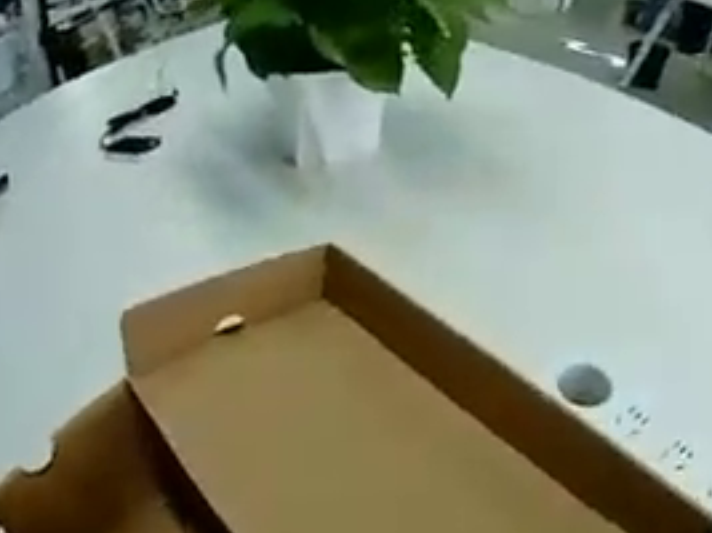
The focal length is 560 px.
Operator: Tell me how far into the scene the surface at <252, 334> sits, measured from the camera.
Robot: 0.350 m
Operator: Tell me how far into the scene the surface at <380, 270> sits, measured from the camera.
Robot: 0.510 m
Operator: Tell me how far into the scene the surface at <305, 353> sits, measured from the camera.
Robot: 0.335 m
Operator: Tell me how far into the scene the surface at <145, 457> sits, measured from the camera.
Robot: 0.334 m
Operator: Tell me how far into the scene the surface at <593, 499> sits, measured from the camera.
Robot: 0.239 m
